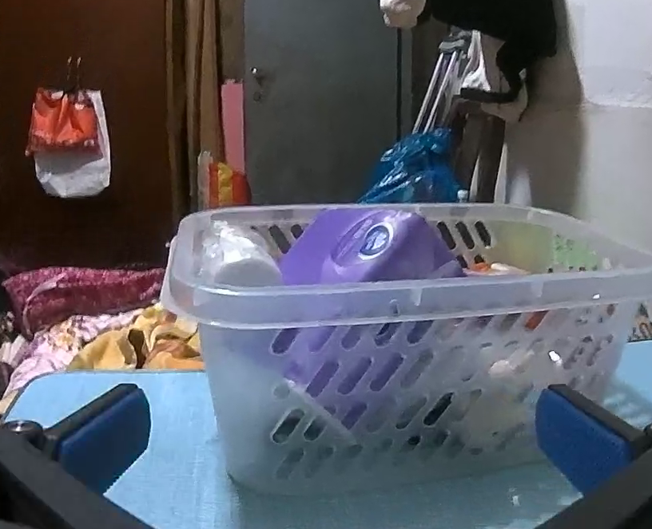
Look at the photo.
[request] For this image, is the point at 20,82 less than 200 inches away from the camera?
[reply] Yes.
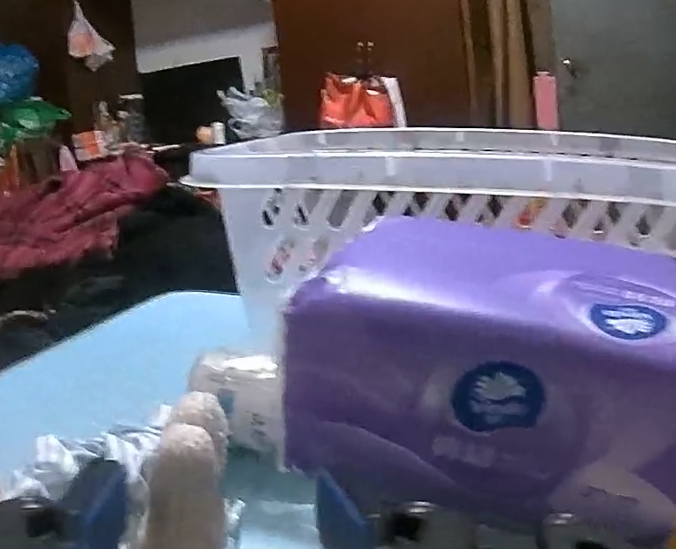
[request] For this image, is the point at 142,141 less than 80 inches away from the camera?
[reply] No.
